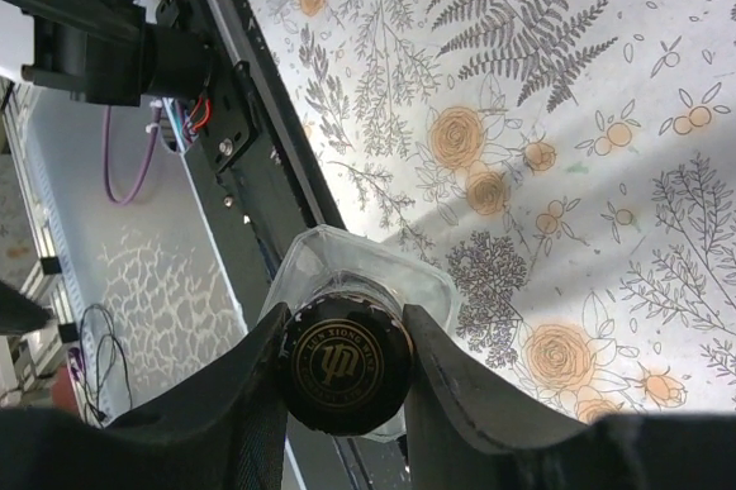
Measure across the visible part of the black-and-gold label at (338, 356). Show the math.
Actual size ≈ 1.8 cm
Opposite edges: (338, 319), (338, 409)
Apparent size = 409 - 319 = 90 px
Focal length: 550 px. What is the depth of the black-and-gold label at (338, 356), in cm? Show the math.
Distance from the camera = focal length × actual size / apparent size = 550 × 1.8 / 90 = 11.0 cm
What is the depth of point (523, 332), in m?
0.331
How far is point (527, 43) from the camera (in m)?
0.314
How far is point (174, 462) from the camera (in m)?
0.046
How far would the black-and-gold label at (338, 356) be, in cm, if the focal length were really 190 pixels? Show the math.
Distance from the camera = focal length × actual size / apparent size = 190 × 1.8 / 90 = 3.8 cm
